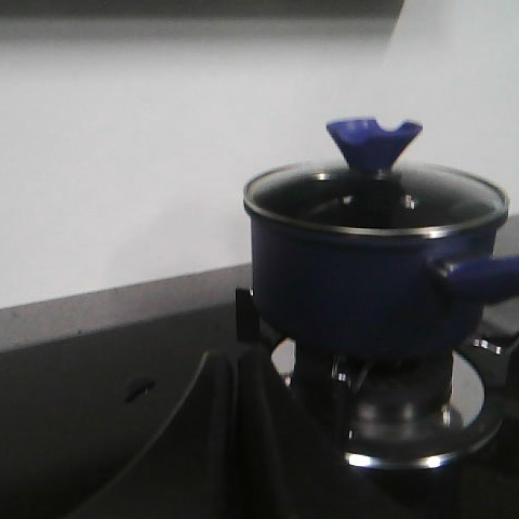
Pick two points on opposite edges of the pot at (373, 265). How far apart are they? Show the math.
Physical size ≈ 14.8 cm
Opposite edges: (403, 123), (424, 354)
Size in pixels = sqrt((424 - 403)^2 + (354 - 123)^2) = 232 px
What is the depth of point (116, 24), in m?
0.506
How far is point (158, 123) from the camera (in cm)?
54.9
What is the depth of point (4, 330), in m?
0.510
